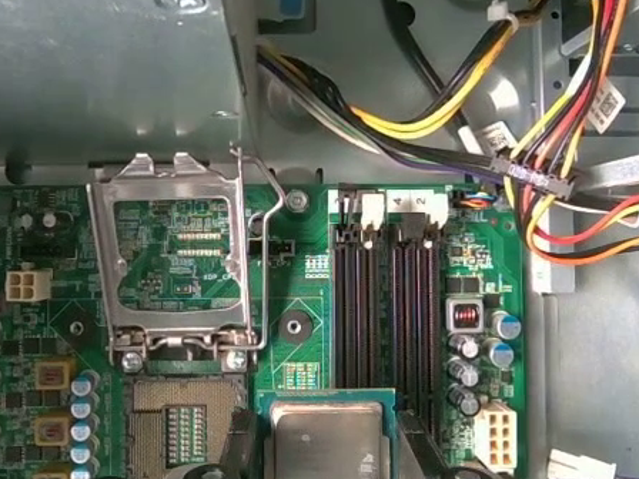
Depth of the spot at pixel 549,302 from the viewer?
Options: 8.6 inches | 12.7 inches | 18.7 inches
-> 8.6 inches
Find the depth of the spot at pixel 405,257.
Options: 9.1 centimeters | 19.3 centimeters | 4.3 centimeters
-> 19.3 centimeters
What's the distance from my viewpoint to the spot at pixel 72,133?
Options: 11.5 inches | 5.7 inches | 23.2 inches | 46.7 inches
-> 5.7 inches
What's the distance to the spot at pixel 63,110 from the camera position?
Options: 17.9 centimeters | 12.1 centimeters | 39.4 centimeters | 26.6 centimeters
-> 12.1 centimeters
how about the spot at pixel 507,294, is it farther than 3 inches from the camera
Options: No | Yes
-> Yes
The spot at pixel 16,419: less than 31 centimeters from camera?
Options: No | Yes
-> Yes
